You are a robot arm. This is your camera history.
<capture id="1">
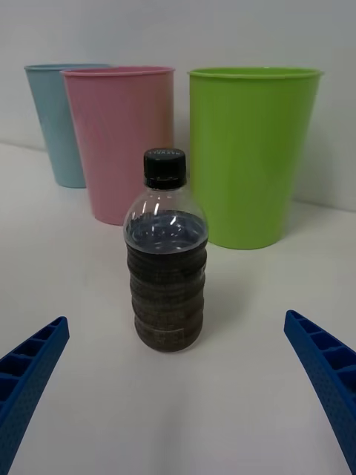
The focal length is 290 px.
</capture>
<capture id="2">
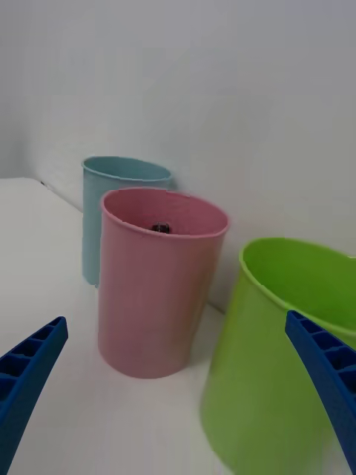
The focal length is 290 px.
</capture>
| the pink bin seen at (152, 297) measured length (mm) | 265 |
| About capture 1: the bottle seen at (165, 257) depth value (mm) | 216 |
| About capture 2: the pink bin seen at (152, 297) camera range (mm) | 338 |
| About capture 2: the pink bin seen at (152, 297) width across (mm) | 140 |
